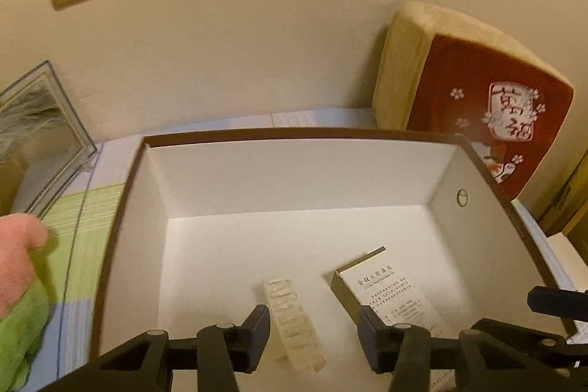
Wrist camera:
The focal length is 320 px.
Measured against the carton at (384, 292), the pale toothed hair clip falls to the left in the image.
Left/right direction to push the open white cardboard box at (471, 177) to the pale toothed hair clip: left.
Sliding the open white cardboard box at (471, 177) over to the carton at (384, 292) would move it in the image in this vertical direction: down.
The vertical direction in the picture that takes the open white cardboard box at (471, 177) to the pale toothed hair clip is down.
